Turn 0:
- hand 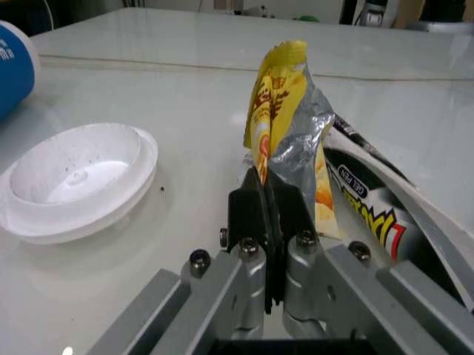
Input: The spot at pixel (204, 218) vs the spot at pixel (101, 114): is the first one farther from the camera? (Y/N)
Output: N
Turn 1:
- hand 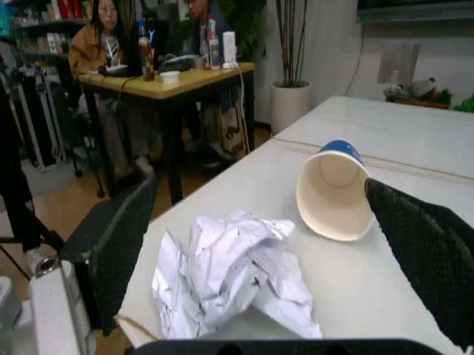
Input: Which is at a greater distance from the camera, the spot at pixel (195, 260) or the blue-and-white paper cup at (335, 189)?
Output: blue-and-white paper cup at (335, 189)
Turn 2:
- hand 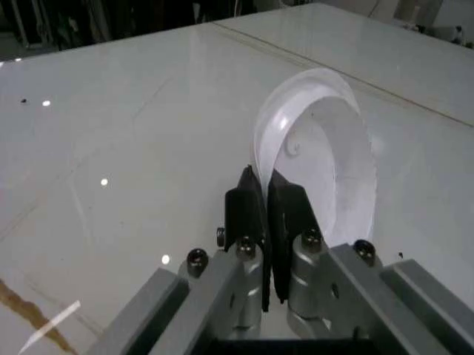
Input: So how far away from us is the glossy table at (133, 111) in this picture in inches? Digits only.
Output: 9.3
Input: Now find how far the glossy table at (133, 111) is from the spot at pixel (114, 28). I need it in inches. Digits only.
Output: 77.9
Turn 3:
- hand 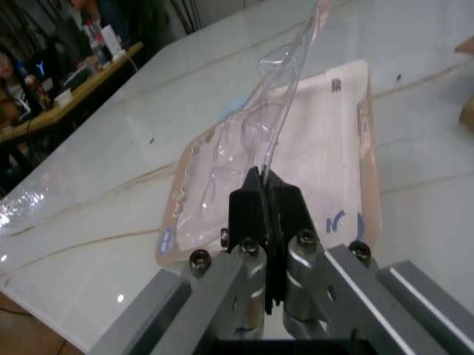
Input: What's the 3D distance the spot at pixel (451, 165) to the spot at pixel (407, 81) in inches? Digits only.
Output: 4.0
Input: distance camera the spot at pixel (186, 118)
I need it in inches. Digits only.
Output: 16.6
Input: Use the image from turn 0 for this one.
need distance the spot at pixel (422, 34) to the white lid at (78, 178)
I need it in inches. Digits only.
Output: 27.5
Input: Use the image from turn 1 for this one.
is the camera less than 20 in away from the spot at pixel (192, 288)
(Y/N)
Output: Y
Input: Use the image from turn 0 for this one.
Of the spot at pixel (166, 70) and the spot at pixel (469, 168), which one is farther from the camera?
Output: spot at pixel (166, 70)
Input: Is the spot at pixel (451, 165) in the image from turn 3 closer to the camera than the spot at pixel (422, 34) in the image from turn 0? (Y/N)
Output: Y
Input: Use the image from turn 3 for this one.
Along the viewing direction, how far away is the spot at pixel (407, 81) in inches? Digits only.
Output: 9.4
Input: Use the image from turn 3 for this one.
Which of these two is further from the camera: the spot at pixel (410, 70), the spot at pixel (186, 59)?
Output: spot at pixel (186, 59)
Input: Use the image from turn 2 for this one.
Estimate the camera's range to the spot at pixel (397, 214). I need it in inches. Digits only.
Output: 6.9
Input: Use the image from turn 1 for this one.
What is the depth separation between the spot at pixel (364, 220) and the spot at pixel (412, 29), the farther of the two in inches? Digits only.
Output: 62.6
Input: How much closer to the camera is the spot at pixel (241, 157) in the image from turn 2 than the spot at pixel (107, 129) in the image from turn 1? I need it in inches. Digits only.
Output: 67.9
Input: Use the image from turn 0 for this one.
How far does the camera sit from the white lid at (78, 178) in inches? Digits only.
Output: 7.0
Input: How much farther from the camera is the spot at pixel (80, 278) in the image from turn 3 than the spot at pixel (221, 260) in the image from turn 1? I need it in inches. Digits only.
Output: 2.5
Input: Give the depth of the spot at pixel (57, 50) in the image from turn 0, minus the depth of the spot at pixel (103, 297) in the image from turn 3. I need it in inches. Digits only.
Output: 6.4
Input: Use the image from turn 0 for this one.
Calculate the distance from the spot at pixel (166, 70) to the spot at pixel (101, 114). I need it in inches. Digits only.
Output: 4.8
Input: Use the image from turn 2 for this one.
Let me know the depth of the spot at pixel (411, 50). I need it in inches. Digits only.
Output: 17.9
